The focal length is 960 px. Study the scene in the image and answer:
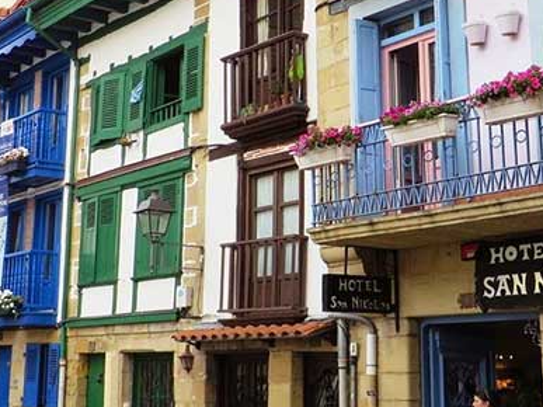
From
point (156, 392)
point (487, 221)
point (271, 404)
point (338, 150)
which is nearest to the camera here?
point (487, 221)

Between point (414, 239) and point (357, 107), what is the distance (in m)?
2.05

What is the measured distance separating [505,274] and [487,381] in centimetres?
206

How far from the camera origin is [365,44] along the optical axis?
12068mm

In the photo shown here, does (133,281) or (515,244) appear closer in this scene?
(515,244)

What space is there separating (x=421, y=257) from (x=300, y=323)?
6.97 ft

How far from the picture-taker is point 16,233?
20.1 meters

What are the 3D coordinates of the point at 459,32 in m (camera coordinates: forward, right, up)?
(10.83, 2.12, 1.92)

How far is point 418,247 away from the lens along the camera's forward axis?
11156 mm

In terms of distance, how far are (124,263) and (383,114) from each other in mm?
7251

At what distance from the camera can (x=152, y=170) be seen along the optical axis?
16126 mm

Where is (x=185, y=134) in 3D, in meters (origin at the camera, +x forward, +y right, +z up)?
(15.56, -1.39, 1.13)

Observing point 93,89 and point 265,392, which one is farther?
point 93,89

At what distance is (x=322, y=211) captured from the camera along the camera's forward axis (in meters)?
11.2

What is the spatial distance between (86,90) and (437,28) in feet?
30.0

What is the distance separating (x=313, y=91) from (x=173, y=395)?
5555 mm

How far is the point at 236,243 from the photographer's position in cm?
1358

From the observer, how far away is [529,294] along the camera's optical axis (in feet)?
31.9

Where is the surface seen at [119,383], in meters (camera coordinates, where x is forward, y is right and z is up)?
(16.26, -2.56, -3.03)

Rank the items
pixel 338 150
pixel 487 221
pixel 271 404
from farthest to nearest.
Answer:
pixel 271 404 > pixel 338 150 > pixel 487 221

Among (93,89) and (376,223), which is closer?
(376,223)

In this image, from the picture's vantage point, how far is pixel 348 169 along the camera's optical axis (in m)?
11.0

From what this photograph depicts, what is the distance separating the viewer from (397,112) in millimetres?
10013
